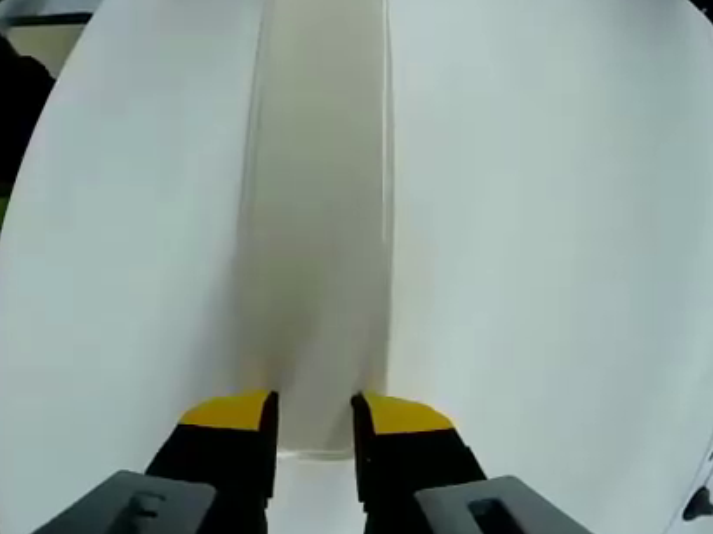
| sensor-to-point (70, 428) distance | 14 cm |
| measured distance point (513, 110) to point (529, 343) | 12 cm |
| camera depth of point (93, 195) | 14 cm |
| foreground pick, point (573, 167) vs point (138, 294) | point (138, 294) |
